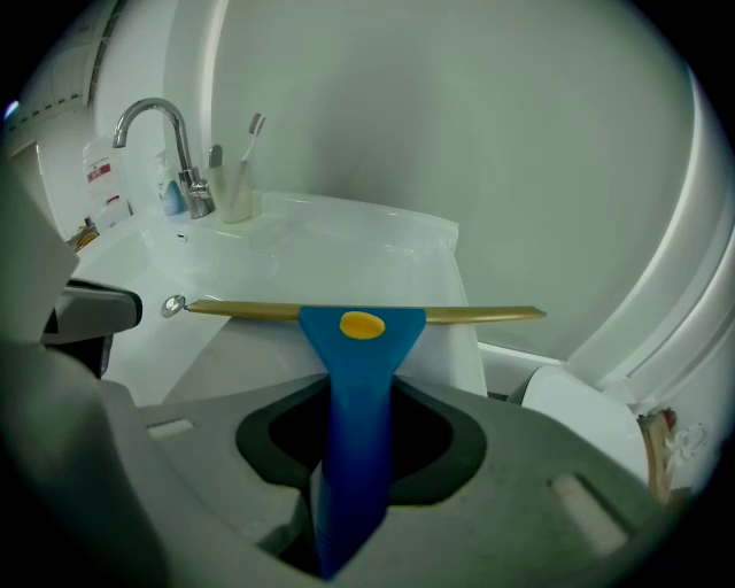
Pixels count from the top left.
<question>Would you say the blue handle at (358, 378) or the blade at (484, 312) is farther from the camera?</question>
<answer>blade</answer>
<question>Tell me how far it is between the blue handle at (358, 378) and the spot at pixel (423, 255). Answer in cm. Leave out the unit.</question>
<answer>20.6</answer>
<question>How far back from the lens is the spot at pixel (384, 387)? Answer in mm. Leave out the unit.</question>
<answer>82</answer>
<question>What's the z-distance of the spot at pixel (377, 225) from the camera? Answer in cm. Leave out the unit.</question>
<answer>25.5</answer>
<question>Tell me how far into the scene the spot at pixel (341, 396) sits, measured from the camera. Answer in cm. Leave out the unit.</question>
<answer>7.8</answer>
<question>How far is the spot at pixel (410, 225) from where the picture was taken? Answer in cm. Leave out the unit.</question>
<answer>24.2</answer>
